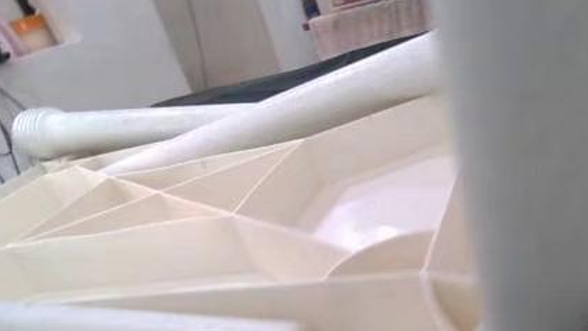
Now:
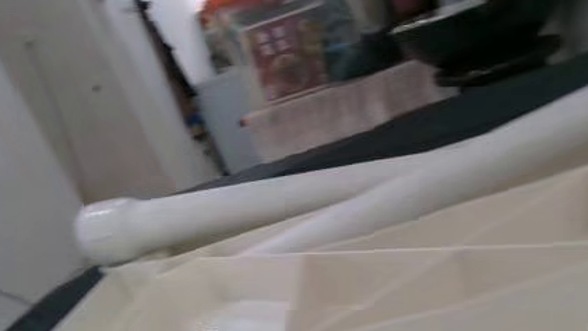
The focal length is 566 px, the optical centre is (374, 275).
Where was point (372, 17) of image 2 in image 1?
out of view
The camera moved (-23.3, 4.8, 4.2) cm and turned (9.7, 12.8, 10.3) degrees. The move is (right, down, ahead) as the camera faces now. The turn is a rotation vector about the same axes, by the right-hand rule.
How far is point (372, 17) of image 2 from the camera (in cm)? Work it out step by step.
Match in image 1: out of view, so can't triangulate
Estimated depth: about 103.5 cm
